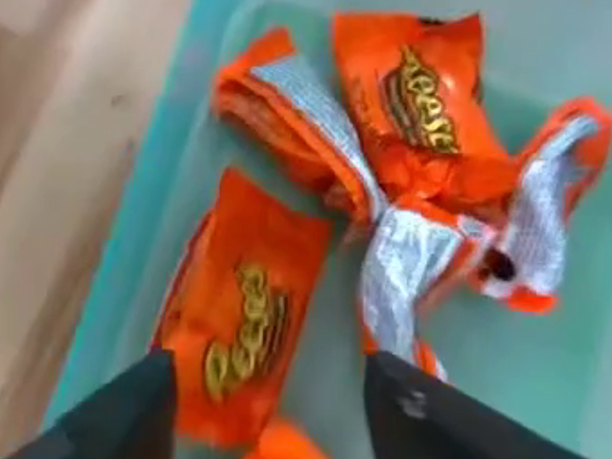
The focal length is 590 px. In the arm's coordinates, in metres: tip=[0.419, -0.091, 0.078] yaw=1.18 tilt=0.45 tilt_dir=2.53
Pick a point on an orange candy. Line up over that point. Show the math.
Orange candy: at (238, 312)
Where the gripper would land: (237, 366)
Gap right in the picture ≈ 0.001 m
Gap up in the picture ≈ 0.016 m
Picture right, in the arm's axes = (cos(yaw), sin(yaw)) = (cos(1.18), sin(1.18)) = (0.381, 0.925)
Picture up, in the arm's axes = (-sin(yaw), cos(yaw)) = (-0.925, 0.381)
Move = gap right × picture right + gap up × picture up = 0.001 × (0.381, 0.925) + 0.016 × (-0.925, 0.381) = (-0.014, 0.007) m
New position = tip + move = (0.419, -0.091) + (-0.014, 0.007) = (0.405, -0.084) m
Distance to move = √((-0.014)² + 0.007²) = 0.016 m
Lined up before moving (within 0.02 m)? 0.016 < 0.02, so yes
